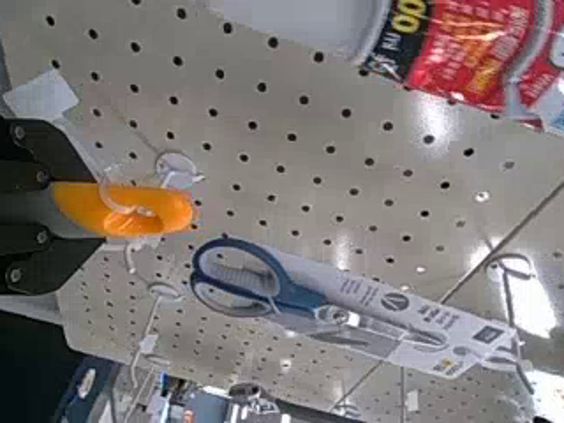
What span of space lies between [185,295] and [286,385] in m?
0.215

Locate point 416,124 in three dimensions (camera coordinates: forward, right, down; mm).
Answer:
(254, 87, -57)

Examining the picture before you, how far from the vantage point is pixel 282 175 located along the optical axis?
29.3cm

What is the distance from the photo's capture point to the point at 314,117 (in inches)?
10.21

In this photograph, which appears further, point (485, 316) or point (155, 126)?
point (485, 316)

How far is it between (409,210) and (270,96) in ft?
0.451

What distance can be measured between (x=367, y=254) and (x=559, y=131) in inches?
7.77

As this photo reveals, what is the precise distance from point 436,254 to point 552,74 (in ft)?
0.689

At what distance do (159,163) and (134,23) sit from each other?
102mm

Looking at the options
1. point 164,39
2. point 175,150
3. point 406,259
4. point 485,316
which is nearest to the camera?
point 164,39

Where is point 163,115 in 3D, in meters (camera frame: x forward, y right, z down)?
(0.274, -0.087, -0.070)

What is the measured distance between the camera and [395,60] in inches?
5.41

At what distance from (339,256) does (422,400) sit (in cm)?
29.0

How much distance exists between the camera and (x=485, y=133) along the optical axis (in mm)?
252

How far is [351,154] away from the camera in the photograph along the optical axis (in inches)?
10.80

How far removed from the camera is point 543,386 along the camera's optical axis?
1.434 feet

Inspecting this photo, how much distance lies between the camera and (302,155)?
28.0cm

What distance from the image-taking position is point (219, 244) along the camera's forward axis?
0.228 m

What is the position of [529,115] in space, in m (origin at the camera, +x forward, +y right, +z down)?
(0.151, 0.095, -0.037)

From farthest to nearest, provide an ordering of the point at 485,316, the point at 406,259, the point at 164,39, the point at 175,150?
the point at 485,316
the point at 406,259
the point at 175,150
the point at 164,39

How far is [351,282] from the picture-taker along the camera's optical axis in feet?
0.783
